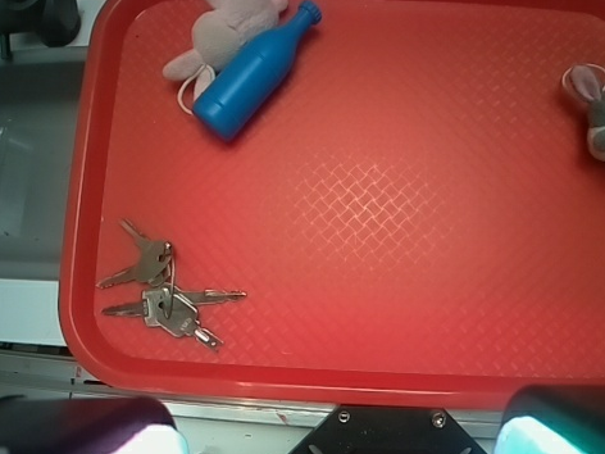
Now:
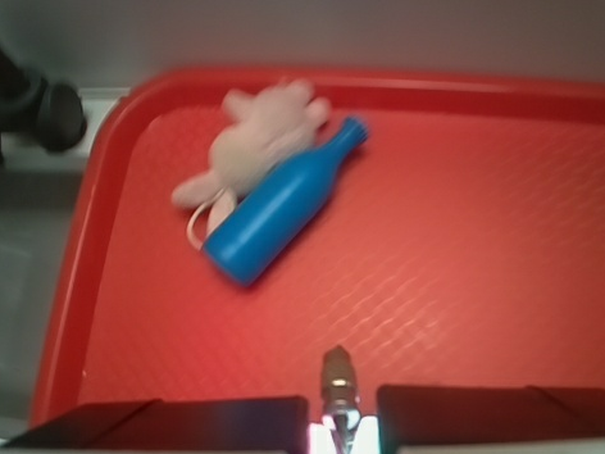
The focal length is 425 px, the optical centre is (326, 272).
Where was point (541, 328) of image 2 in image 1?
[459, 168]
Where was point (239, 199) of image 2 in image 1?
[217, 72]
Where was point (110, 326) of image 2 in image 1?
[120, 182]
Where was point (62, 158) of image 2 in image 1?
[62, 50]
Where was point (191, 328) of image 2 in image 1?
[186, 179]
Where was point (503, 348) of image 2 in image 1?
[429, 183]
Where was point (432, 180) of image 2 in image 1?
[375, 53]
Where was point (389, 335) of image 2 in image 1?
[341, 176]
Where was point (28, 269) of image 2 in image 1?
[44, 146]
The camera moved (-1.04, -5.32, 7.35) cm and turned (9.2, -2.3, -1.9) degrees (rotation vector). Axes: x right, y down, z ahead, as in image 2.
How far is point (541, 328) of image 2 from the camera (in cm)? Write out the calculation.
Same point in image 1: (459, 168)
Lens distortion: small
Without the rotation = (459, 168) rotated by (-9.2, 2.3, 1.9) degrees = (477, 242)
Disparity in y = 242 - 328 = -86 px
Pixels from centre = 242 - 272 = -30 px
Depth = (focal length × move down - pixels from centre × move ahead) / disparity = (425 × (-5.32) - (-30) × 7.35) / (-86) = (-2261 - (-220.5)) / (-86) = -2040.5 / (-86) = 23.7 cm
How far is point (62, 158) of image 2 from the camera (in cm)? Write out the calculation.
Same point in image 1: (62, 50)
Lens distortion: too large to triangulate
Depth ≈ 29.7 cm
